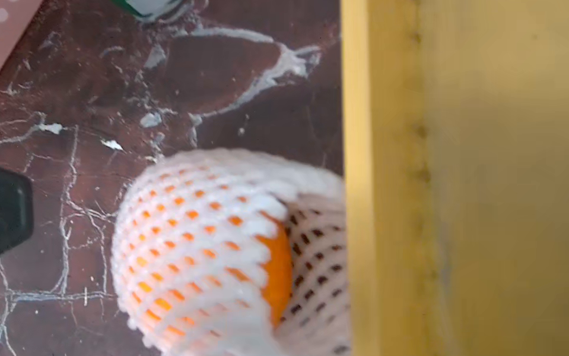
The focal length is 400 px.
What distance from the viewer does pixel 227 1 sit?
0.195 meters

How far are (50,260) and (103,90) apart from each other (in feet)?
0.325

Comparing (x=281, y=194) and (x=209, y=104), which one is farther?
(x=209, y=104)

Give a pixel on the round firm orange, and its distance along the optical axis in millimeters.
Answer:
[276,267], 124 millimeters

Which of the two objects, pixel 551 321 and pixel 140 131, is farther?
pixel 140 131

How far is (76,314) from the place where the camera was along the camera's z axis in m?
0.197

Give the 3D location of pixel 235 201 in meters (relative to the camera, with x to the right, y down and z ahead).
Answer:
(-0.016, 0.007, 0.122)

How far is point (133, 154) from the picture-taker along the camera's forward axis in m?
0.200

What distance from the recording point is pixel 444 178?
6.16 inches

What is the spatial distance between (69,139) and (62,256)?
0.214ft

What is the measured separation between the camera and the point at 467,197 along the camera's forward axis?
6.05 inches

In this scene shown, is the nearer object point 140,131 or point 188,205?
point 188,205

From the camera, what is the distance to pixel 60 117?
22.1 cm

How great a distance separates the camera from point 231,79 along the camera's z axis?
0.189 m

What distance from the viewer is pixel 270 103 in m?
0.182

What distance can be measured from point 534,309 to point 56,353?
211 mm

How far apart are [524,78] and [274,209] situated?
0.289ft

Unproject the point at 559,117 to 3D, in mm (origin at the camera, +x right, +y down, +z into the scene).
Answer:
(77, -16, 149)
